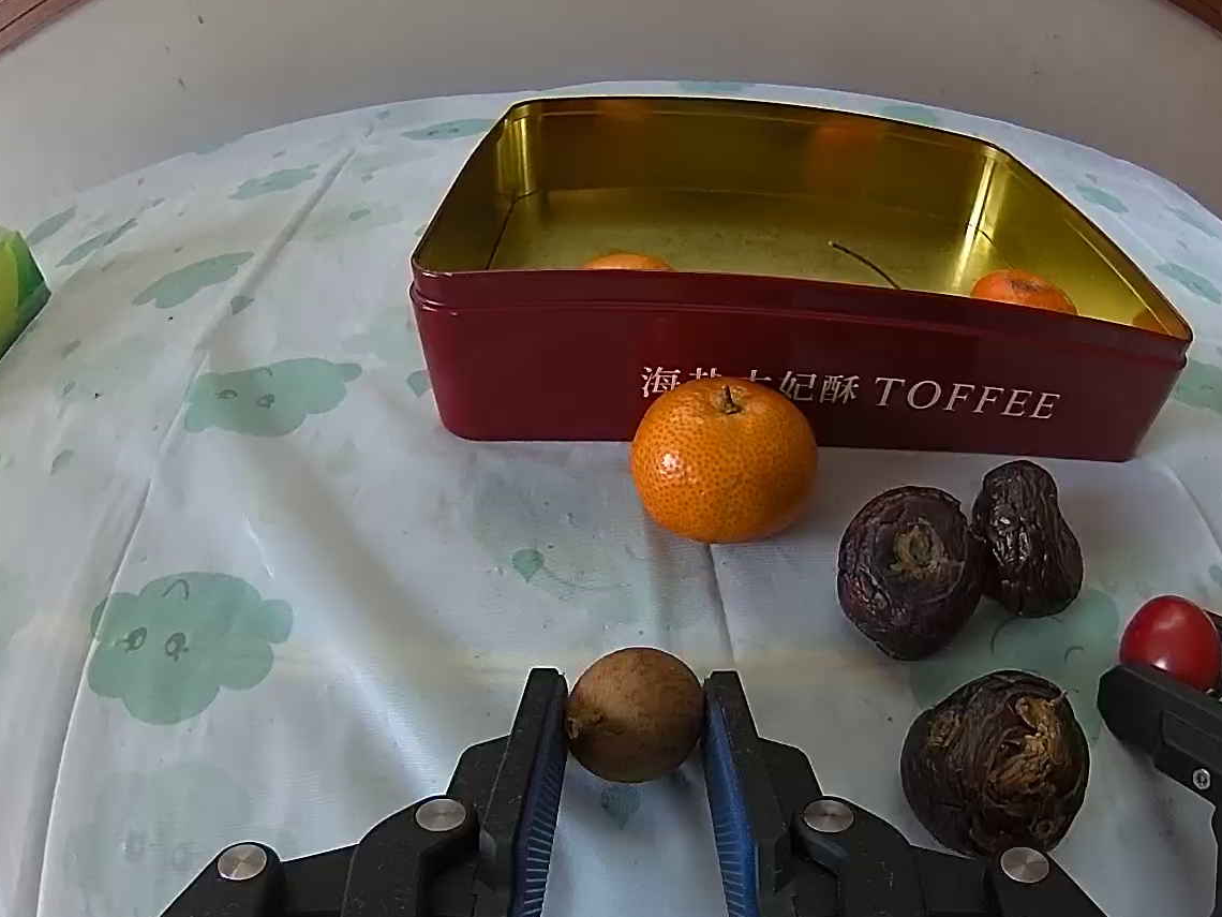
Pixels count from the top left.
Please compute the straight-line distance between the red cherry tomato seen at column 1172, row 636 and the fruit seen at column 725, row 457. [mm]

The distance is about 114 millimetres.

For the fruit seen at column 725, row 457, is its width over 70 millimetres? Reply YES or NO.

NO.

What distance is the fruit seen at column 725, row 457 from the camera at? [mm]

It's roughly 137 millimetres from the lens.

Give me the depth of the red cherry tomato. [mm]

111 millimetres from the camera.

